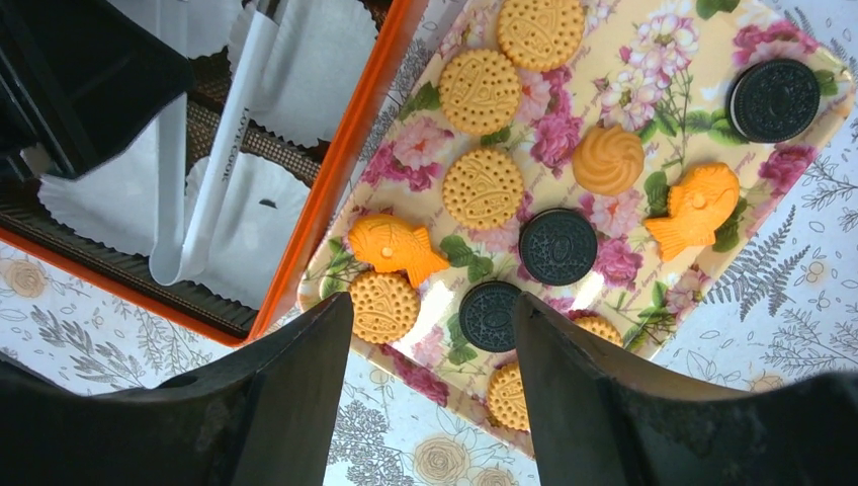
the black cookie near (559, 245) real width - 4.6 centimeters.
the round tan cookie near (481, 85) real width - 4.6 centimeters.
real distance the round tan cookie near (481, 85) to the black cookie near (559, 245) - 10.4 centimeters.
